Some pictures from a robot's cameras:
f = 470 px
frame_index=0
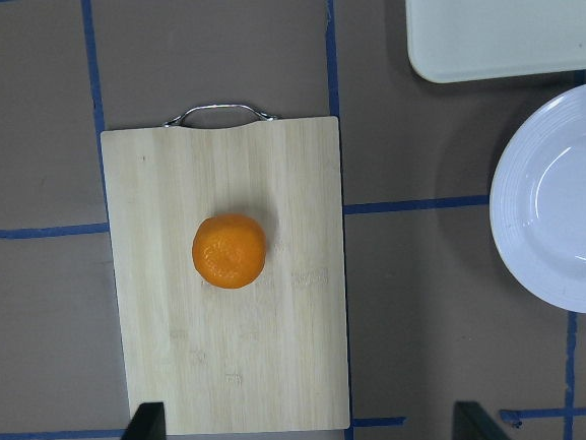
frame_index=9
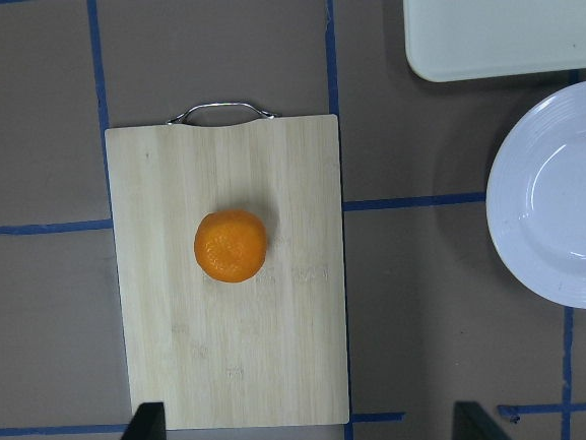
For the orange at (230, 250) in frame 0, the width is 3 inches.
